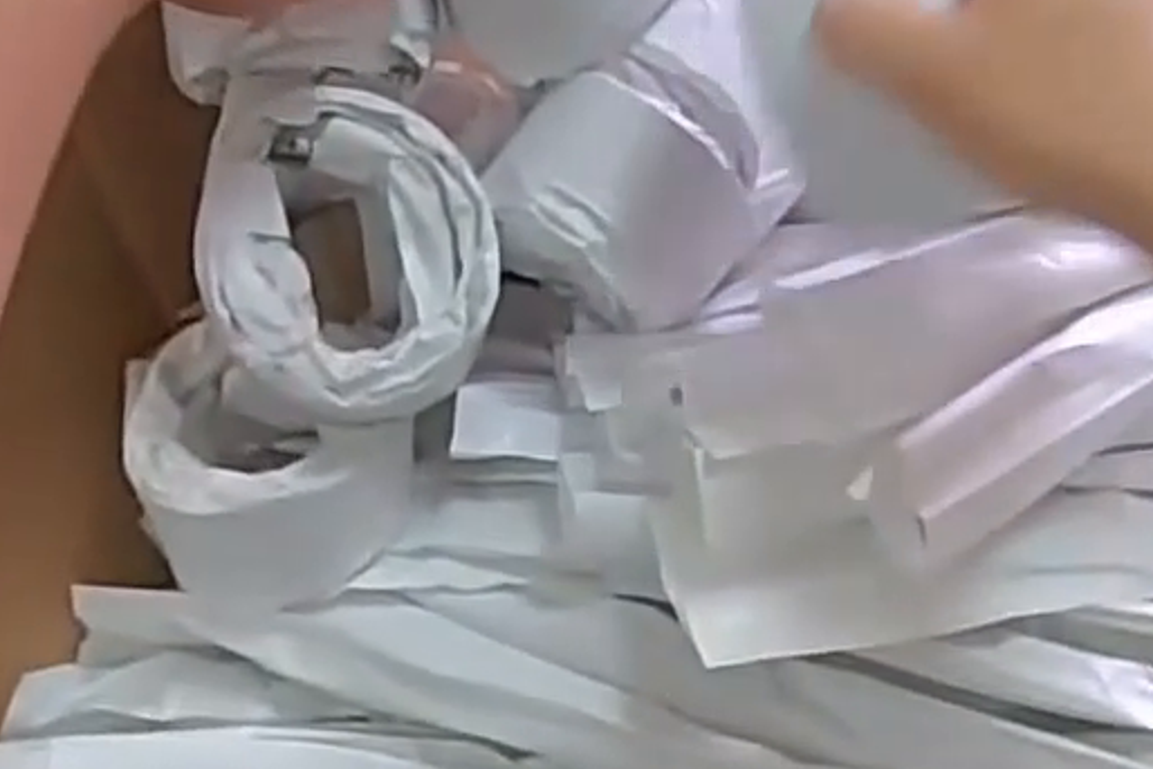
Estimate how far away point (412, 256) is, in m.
0.404
